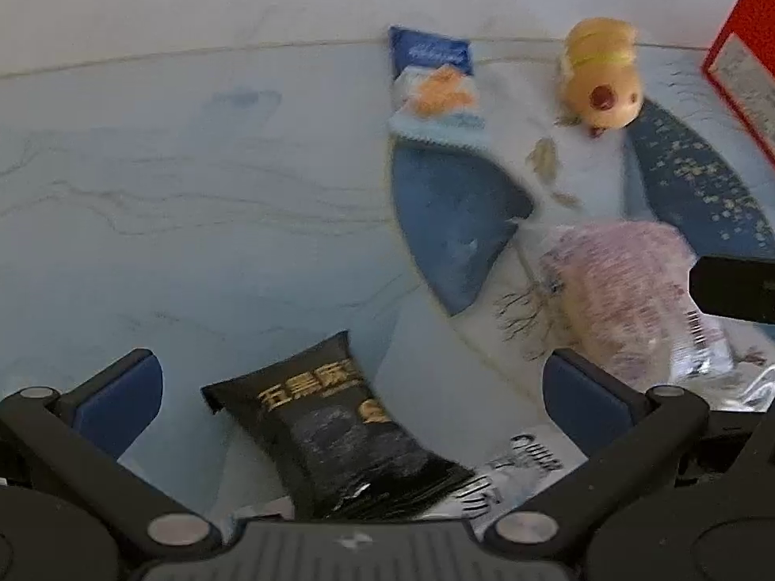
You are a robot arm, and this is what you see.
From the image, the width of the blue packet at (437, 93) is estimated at 1.8 inches.
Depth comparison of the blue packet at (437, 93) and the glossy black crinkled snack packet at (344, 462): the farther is the blue packet.
